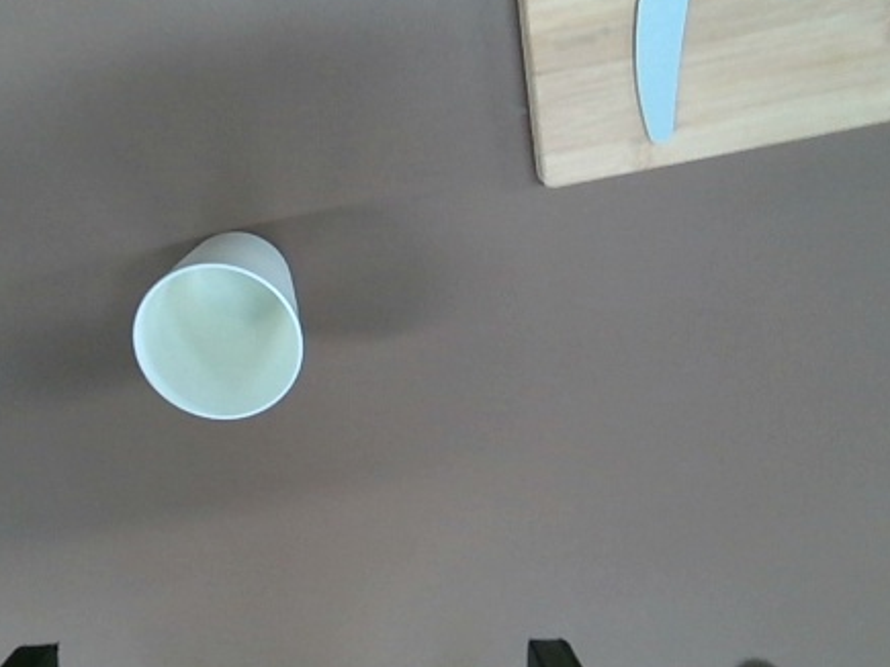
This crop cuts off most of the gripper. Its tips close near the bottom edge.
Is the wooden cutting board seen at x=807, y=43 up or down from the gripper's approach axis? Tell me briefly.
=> It's up in the gripper's frame.
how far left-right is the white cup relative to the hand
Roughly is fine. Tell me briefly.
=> It's 6 centimetres left.
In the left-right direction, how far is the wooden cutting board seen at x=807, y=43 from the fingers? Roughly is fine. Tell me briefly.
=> About 23 centimetres right, I think.
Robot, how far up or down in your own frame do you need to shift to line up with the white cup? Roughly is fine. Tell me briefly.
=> Approximately 5 centimetres up.
